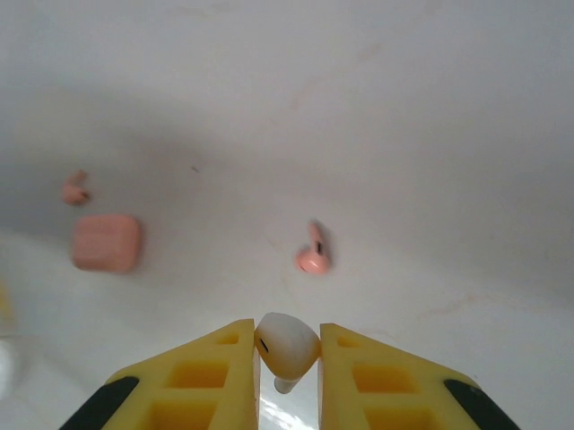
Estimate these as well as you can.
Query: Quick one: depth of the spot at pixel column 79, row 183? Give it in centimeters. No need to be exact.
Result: Approximately 31cm.
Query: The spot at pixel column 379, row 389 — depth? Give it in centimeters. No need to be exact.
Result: Its depth is about 7cm.
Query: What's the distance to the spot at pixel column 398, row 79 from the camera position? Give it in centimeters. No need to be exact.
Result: It's about 22cm away.
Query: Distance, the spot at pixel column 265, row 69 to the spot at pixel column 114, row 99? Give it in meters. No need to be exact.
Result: It's about 0.15m.
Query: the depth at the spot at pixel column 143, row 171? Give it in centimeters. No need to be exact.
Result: Looks like 28cm.
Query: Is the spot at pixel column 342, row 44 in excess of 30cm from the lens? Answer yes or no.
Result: no
